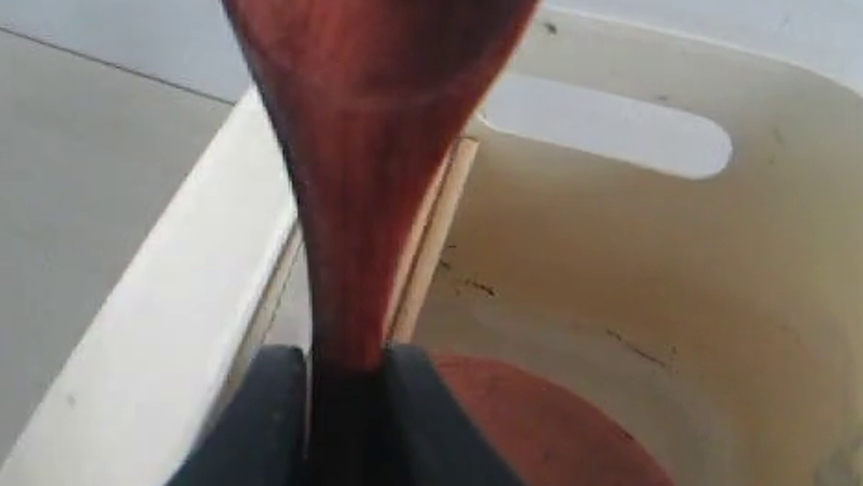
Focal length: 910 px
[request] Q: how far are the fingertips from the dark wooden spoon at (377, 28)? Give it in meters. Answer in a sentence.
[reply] The dark wooden spoon at (377, 28) is located 0.054 meters from the end effector's fingertips.
